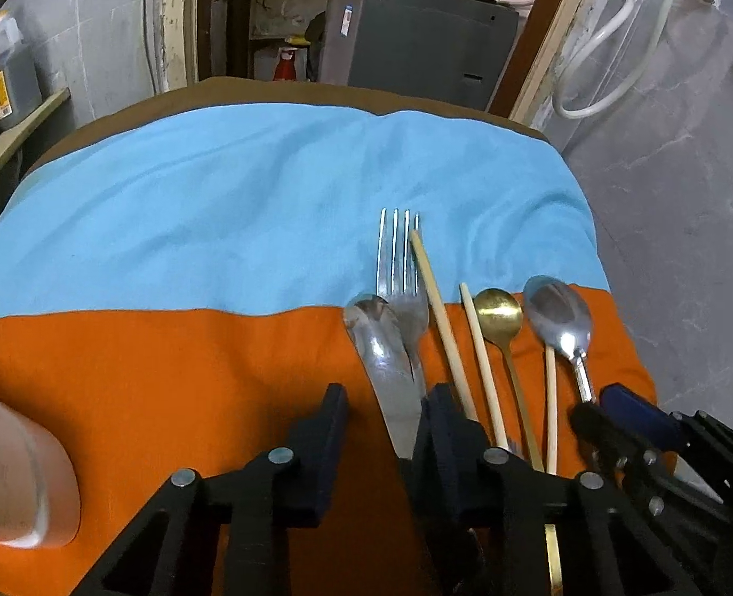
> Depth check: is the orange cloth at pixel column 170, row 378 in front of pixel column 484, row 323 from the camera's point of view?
yes
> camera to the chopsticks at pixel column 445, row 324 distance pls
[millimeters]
142 mm
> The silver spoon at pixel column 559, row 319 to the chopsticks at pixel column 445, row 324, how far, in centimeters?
6.7 cm
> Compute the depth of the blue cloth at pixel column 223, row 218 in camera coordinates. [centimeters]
15.1 cm
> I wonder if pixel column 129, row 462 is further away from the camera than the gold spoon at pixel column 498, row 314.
no
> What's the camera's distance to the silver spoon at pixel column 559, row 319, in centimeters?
15.0 cm
